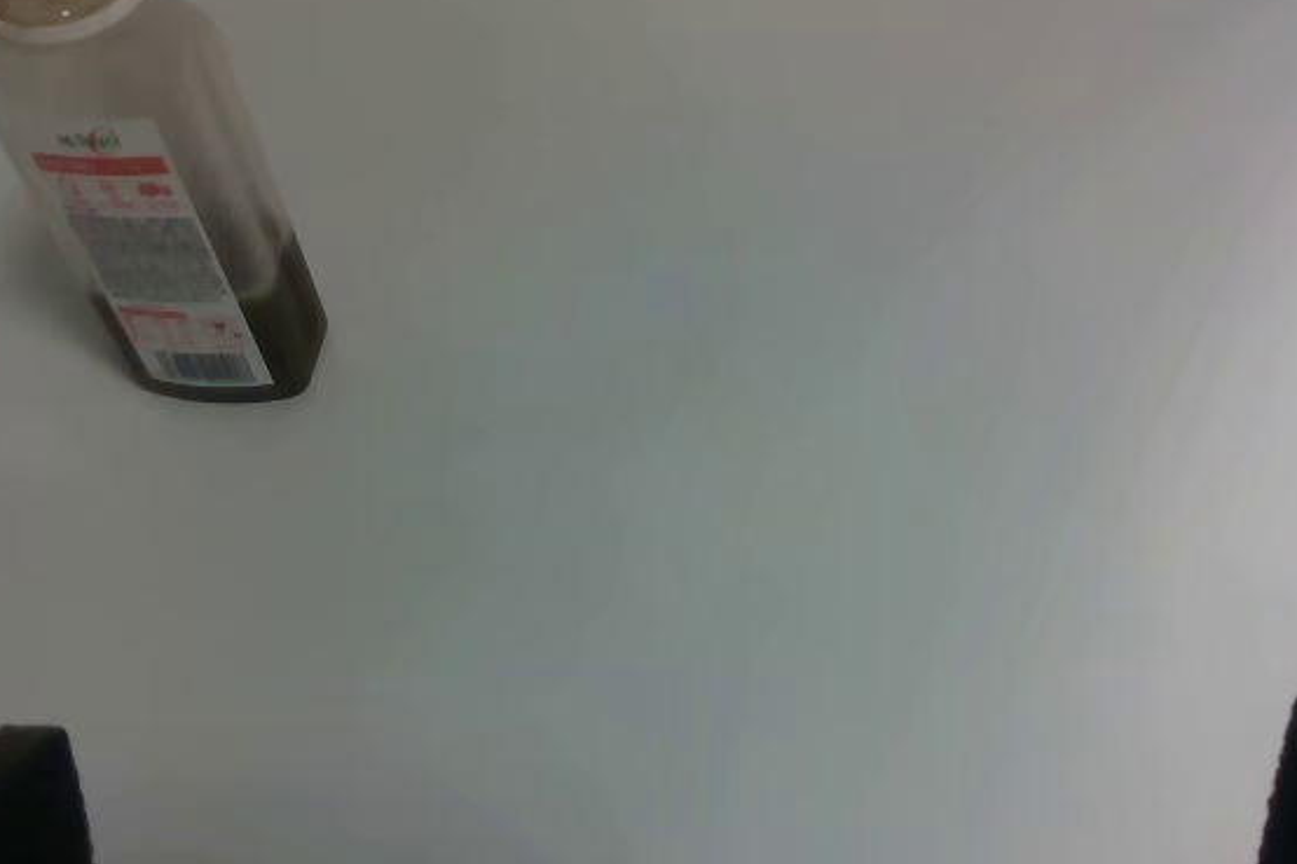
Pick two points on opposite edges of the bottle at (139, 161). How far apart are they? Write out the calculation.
True size ≈ 5.9 cm
Endpoints: (34, 202), (248, 120)
Size in pixels = √((248 - 34)² + (202 - 120)²) = 229 px
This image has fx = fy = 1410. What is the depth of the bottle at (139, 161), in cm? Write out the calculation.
Distance from the camera = focal length × true size / size in pixels = 1410 × 5.9 / 229 = 36.3 cm
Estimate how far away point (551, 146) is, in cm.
49.9
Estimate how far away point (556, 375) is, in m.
0.428
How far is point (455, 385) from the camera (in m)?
0.428
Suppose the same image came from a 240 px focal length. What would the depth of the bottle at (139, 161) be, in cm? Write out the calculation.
Distance from the camera = focal length × true size / size in pixels = 240 × 5.9 / 229 = 6.2 cm
